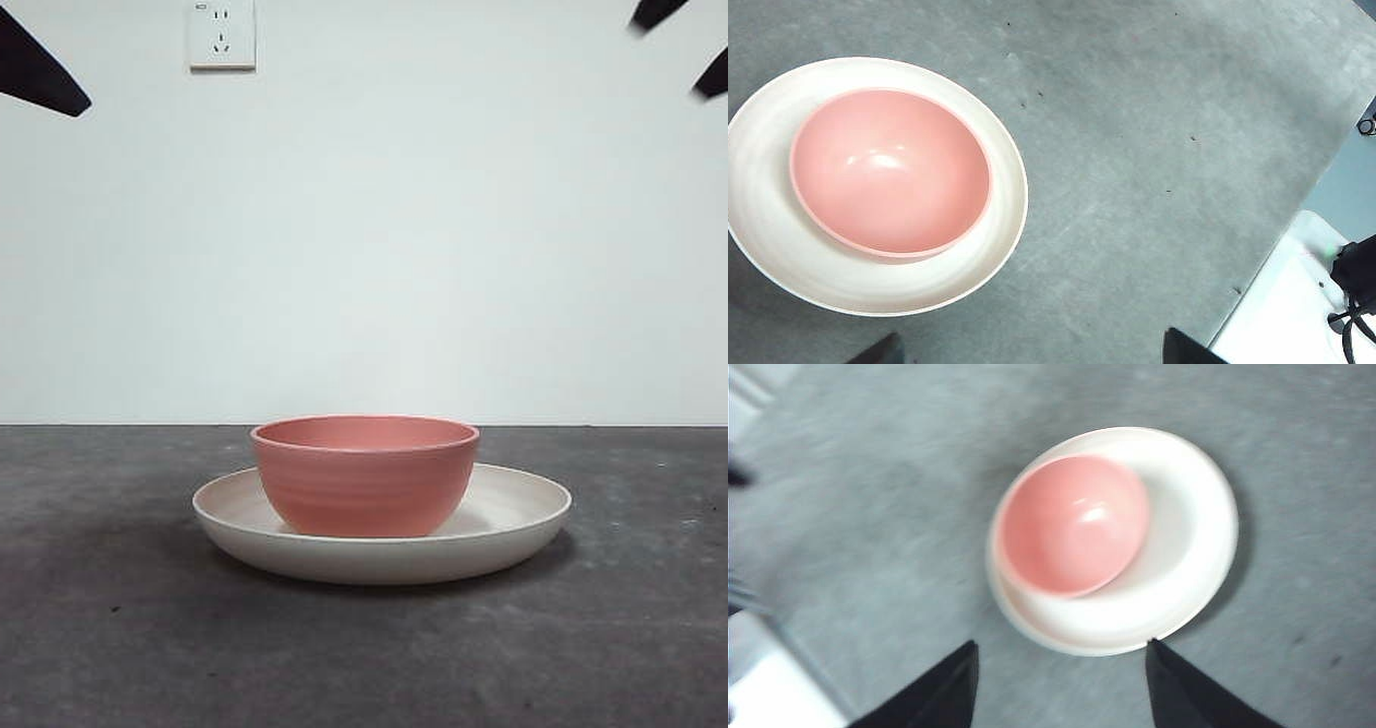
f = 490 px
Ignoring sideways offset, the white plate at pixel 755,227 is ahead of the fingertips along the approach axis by 16 cm.
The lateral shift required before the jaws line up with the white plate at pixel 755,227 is 16 cm left.
